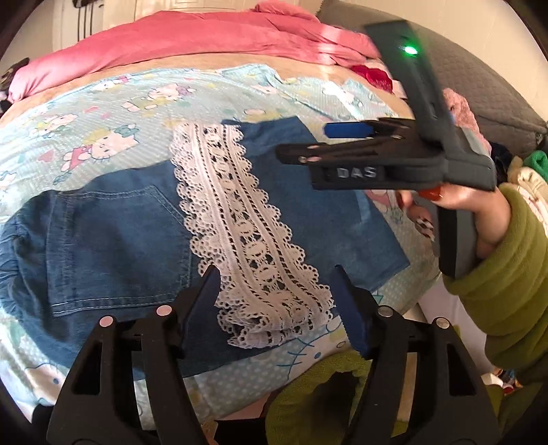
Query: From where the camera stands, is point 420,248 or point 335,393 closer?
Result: point 335,393
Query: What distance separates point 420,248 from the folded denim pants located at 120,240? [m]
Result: 0.307 m
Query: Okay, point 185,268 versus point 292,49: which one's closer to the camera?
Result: point 185,268
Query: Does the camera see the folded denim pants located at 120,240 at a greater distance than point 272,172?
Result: no
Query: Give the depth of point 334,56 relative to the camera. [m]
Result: 0.832 m
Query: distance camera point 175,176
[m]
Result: 0.172 m
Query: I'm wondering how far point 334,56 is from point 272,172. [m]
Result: 1.070 m
